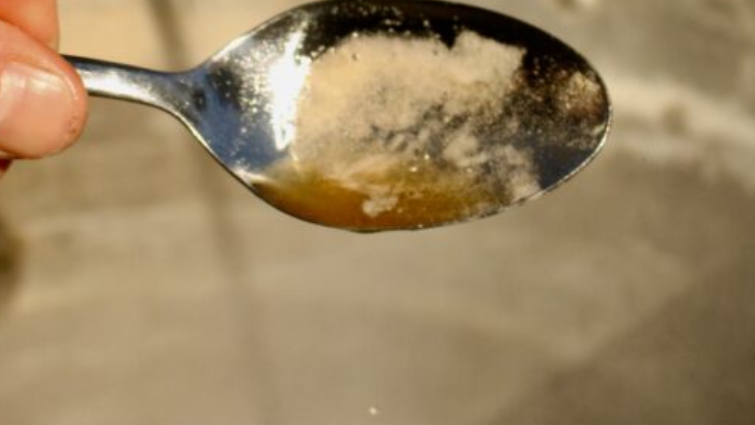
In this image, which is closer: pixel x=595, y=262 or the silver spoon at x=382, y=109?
The silver spoon at x=382, y=109, it seems.

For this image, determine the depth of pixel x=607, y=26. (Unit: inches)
17.4 inches.

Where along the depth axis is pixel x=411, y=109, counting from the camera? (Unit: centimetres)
Somewhere near 35.2 centimetres.

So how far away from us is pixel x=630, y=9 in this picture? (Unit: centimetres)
I'd estimate 44.0 centimetres.

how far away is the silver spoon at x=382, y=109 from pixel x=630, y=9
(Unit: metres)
Around 0.099 metres.

